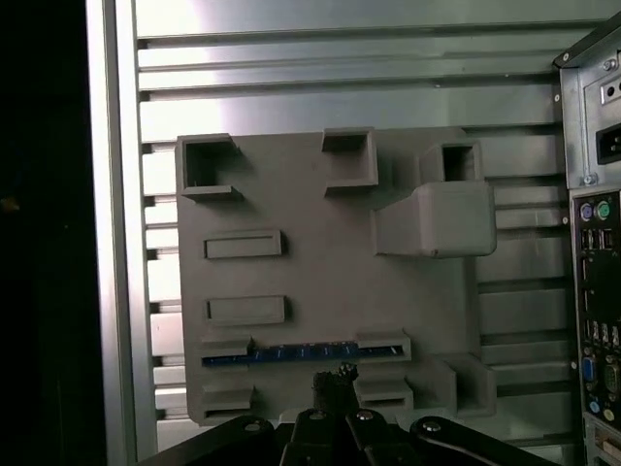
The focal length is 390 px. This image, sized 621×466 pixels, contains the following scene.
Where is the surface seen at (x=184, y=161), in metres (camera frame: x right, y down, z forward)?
(-0.079, -0.049, 0.245)

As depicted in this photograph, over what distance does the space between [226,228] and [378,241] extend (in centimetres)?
11.0

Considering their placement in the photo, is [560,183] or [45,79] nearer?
[560,183]

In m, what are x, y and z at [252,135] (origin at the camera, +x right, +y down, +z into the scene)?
(-0.042, -0.076, 0.284)

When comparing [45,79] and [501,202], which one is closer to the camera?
[501,202]

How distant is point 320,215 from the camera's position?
0.28 meters

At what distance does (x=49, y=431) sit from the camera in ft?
3.45

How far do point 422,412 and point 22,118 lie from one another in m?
1.29

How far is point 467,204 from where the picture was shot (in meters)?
0.14

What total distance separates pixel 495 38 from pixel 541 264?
178 mm

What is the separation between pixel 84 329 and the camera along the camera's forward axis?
1.06 metres

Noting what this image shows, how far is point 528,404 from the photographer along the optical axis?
0.29 meters

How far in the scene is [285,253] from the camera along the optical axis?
28.0cm

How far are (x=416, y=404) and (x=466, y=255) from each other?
179 millimetres

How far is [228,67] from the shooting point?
0.29m

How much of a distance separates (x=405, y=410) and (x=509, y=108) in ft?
0.78

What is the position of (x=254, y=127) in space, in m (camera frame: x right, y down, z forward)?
(-0.041, -0.083, 0.287)

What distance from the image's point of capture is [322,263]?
0.28 m

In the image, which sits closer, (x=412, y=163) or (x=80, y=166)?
(x=412, y=163)

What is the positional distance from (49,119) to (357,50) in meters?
1.13

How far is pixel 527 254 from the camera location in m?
0.29
